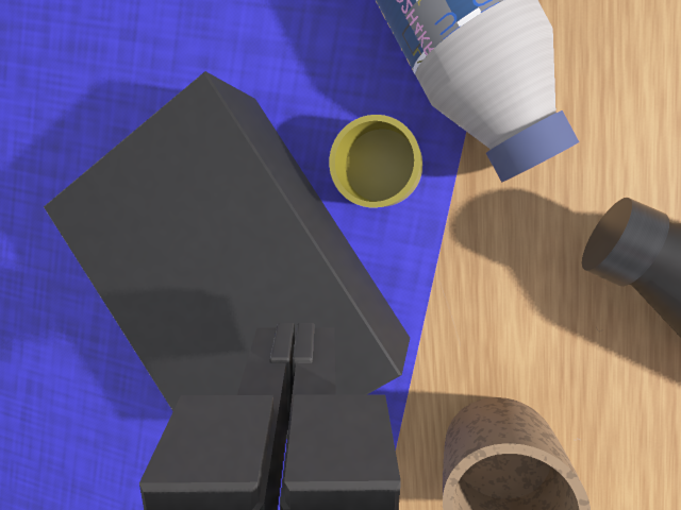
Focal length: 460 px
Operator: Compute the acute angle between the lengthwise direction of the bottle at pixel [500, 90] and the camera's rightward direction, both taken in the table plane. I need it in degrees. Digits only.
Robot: 61
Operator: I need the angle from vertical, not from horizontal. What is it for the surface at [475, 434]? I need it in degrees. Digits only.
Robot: 1
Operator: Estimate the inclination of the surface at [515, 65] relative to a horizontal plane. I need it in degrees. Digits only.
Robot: 26
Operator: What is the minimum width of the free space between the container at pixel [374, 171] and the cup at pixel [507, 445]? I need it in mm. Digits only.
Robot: 97
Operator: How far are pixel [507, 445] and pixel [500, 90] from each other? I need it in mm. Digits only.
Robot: 127
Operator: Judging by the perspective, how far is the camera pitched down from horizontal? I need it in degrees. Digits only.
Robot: 76
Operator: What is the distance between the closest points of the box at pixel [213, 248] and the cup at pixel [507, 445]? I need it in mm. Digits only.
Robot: 40
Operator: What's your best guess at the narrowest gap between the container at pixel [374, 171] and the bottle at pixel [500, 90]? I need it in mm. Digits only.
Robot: 13
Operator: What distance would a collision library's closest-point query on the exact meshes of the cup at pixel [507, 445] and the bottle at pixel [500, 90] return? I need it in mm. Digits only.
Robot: 96
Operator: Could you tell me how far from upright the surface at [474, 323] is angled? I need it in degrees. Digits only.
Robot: 90
